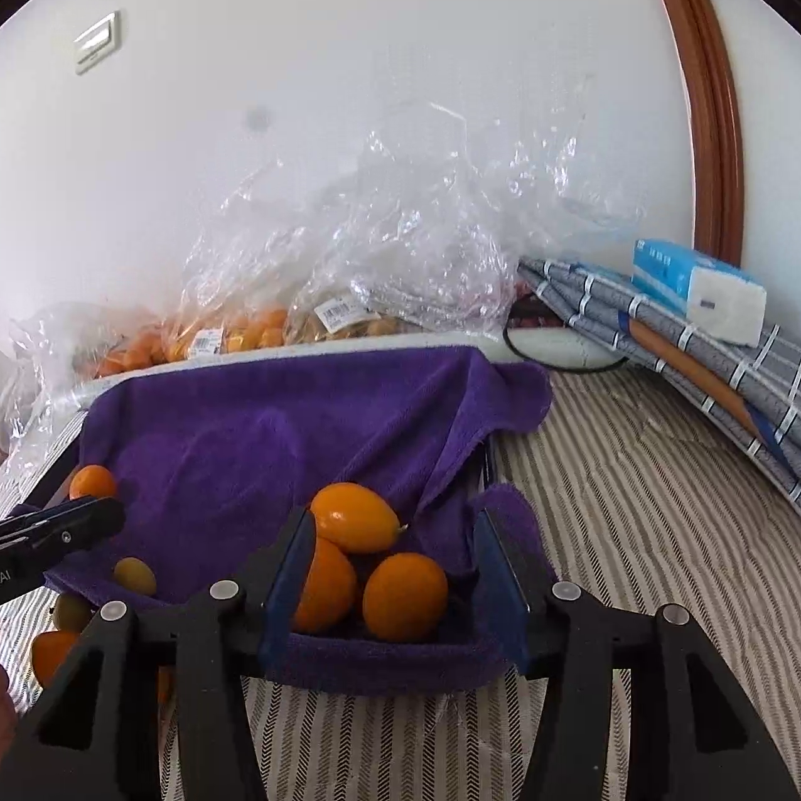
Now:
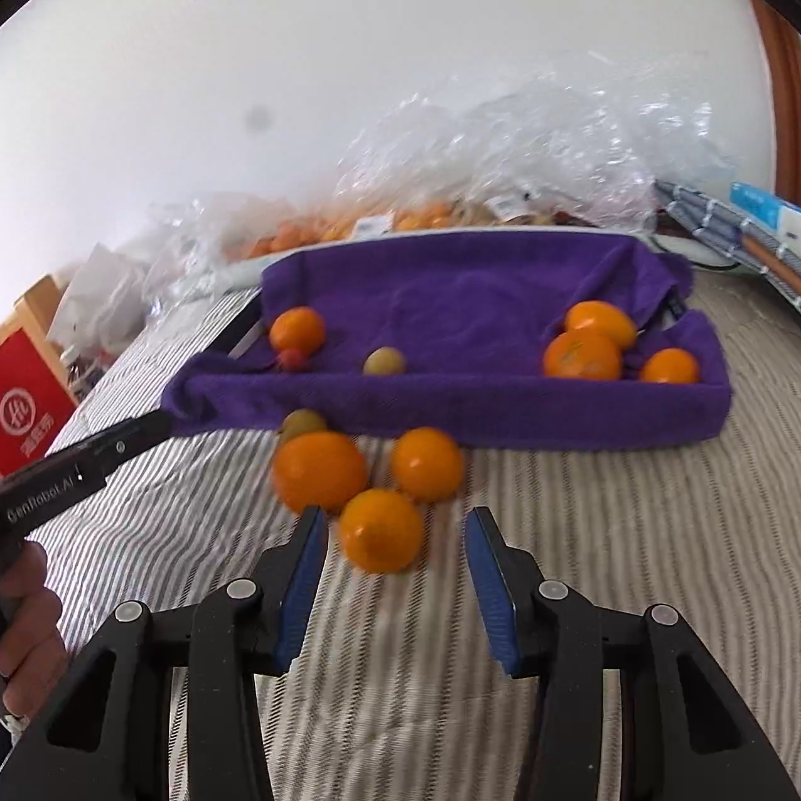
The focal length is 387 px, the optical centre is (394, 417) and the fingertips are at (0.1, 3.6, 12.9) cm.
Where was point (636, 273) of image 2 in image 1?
[460, 404]
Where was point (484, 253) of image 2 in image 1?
[292, 384]
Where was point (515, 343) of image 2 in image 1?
[270, 526]
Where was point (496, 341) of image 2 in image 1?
[253, 521]
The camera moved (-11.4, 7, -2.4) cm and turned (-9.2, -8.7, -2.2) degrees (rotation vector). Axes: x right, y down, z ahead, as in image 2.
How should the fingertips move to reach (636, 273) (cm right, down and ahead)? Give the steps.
In image 1: (460, 404)
Lens distortion: too large to triangulate
Estimated depth: about 24.4 cm
Right of the camera: about 18.9 cm
Down from the camera: about -11.3 cm
From the fingertips = (right, down, depth) - fingertips = (18.9, -11.3, 24.4) - (0.1, 3.6, 12.9) = (18.8, -14.9, 11.5) cm
Between the fingers? no
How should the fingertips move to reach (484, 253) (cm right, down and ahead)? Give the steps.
In image 1: (292, 384)
Lens distortion: too large to triangulate
Estimated depth: about 31.1 cm
Right of the camera: about 7.9 cm
Down from the camera: about -14.3 cm
From the fingertips = (right, down, depth) - fingertips = (7.9, -14.3, 31.1) - (0.1, 3.6, 12.9) = (7.8, -17.9, 18.2) cm
Between the fingers? no
